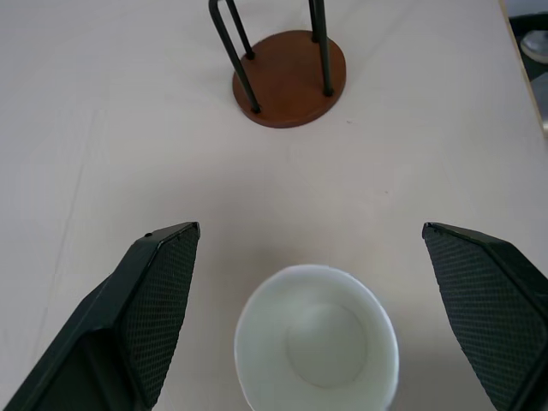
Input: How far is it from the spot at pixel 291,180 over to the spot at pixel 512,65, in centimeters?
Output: approx. 19.6 cm
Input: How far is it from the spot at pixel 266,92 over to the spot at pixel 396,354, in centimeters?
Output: approx. 22.5 cm
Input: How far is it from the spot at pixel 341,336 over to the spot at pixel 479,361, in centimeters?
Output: approx. 13.1 cm
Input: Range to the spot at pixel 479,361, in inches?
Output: approx. 3.0 in
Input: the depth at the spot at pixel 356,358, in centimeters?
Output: approx. 19.1 cm
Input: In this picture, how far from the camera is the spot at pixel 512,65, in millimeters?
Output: approx. 261 mm
